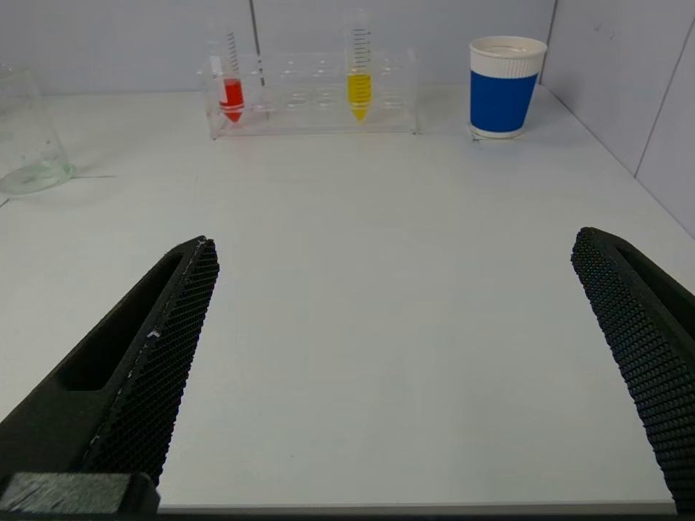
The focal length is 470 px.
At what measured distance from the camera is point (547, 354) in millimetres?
275

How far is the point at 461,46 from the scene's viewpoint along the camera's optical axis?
2.120 ft

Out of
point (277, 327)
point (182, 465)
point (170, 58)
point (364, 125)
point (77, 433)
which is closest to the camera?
point (77, 433)

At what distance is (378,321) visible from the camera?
0.303 meters

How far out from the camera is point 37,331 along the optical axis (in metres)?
0.309

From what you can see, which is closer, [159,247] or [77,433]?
[77,433]

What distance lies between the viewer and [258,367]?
0.912 ft

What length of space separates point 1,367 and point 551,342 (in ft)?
1.093

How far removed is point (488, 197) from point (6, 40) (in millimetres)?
685

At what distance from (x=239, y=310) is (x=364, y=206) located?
15.5 cm

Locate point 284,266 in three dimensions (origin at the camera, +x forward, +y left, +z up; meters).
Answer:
(0.354, 0.047, -0.005)

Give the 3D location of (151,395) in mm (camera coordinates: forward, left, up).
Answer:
(86, 36, -25)

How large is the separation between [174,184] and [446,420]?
35.0cm

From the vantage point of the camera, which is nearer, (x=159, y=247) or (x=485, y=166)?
(x=159, y=247)

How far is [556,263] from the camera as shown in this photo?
34.4 centimetres

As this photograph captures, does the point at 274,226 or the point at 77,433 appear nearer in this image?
the point at 77,433

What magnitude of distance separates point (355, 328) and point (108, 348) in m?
0.217

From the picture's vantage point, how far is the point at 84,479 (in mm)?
62

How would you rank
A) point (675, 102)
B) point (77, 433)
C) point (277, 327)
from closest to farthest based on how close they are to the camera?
1. point (77, 433)
2. point (277, 327)
3. point (675, 102)

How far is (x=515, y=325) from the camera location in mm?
296

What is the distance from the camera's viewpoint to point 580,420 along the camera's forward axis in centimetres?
23.9

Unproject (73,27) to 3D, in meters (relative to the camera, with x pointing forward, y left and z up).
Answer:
(0.645, 0.370, 0.316)

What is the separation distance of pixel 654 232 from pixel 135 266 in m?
0.407
